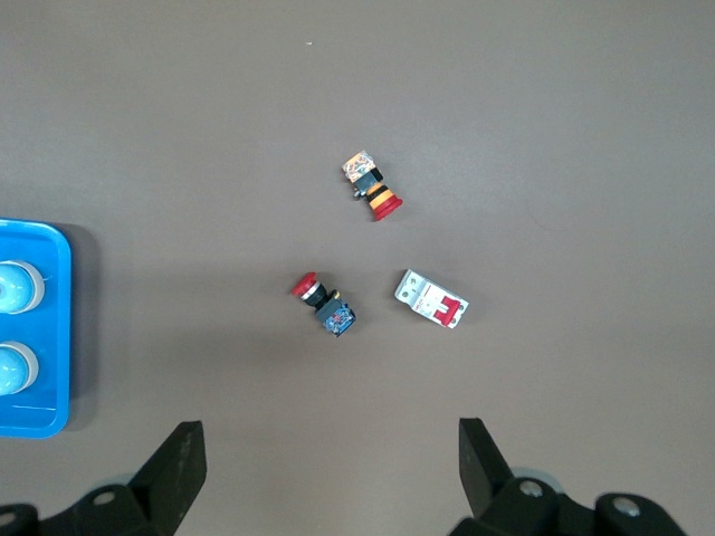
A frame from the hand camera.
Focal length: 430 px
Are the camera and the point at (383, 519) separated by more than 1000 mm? Nope.
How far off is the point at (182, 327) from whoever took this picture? About 538 mm.
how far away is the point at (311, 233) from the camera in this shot About 527 mm.
